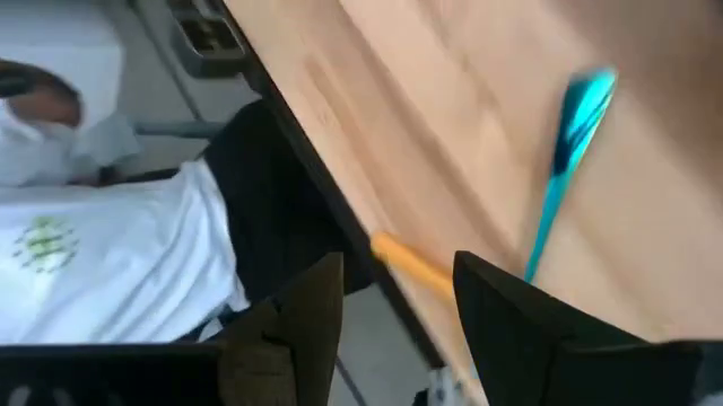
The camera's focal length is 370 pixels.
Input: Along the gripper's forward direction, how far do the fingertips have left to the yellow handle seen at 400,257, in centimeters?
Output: Around 14 cm to go.
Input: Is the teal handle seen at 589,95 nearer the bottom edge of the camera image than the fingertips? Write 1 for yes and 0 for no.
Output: 0.
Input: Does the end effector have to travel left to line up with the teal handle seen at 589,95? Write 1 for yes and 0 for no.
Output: 0
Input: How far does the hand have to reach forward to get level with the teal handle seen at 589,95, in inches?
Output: The teal handle seen at 589,95 is 3 in ahead.
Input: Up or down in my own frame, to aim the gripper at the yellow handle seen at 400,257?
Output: The gripper should go down.
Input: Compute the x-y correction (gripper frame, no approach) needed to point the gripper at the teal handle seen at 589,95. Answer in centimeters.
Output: Move 9 cm to the right and 4 cm up.
